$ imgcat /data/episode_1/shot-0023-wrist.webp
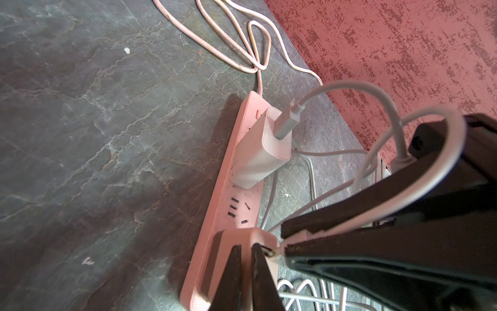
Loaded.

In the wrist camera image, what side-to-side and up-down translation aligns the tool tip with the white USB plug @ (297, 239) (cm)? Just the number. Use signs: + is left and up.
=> -2.6, 1.1
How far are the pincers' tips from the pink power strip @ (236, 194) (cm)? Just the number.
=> 7.0
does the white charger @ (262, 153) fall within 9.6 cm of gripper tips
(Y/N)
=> Y.
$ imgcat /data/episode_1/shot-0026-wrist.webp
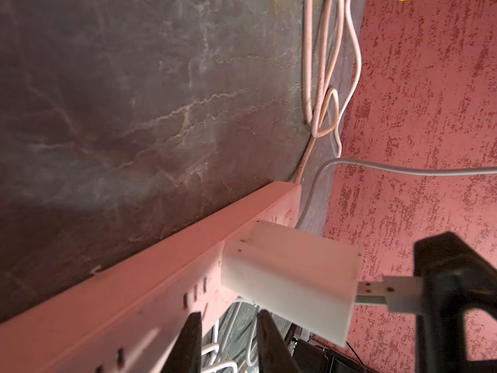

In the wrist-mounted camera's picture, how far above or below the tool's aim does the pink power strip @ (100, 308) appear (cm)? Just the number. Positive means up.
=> 2.4
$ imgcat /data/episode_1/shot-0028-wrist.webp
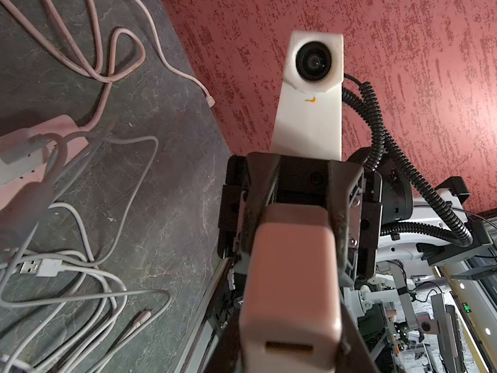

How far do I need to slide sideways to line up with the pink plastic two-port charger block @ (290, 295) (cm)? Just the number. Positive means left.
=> -0.1
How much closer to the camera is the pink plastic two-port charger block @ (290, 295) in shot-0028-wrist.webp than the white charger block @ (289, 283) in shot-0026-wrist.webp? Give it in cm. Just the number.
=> 2.4
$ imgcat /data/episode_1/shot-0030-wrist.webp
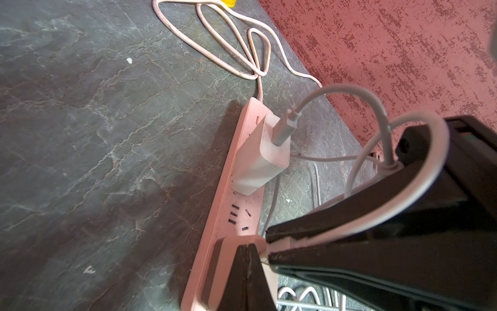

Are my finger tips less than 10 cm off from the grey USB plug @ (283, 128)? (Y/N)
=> Y.
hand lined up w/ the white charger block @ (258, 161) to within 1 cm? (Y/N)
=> N.
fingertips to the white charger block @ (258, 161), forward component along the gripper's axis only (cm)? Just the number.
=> 4.8
